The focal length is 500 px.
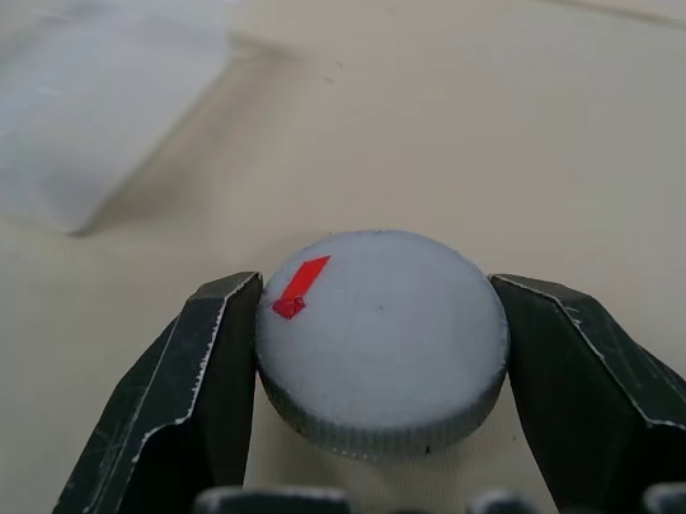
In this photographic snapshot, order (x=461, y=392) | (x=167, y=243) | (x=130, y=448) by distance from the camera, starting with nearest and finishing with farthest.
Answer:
(x=130, y=448), (x=461, y=392), (x=167, y=243)

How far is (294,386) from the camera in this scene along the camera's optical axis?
82 mm

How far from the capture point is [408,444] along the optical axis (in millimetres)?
79

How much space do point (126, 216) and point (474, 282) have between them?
110 millimetres

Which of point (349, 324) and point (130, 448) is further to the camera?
point (349, 324)

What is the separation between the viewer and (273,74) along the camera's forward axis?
20.1 cm

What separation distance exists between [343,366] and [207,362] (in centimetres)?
2.5

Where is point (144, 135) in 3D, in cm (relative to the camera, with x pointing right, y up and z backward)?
(-6.8, 4.2, -17.0)

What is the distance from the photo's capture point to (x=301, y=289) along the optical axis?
0.095 m

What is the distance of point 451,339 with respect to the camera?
87 mm

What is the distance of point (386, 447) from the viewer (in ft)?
0.259

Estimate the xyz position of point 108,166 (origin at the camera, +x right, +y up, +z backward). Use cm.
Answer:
(-7.8, 3.0, -16.4)

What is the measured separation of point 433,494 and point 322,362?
0.042 meters

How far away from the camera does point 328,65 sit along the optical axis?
20.6cm

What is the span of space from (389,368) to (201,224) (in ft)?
0.299

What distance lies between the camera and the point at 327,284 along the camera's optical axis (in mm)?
96

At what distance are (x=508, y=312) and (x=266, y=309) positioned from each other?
4.5cm

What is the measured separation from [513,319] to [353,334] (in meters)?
0.029

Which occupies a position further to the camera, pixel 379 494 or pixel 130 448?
pixel 379 494

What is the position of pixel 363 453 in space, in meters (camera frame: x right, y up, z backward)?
(0.003, -0.031, -0.080)

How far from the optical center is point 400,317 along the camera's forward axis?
0.294 feet

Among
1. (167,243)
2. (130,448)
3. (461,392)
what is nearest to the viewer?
(130,448)

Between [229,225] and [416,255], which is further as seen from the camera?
[229,225]
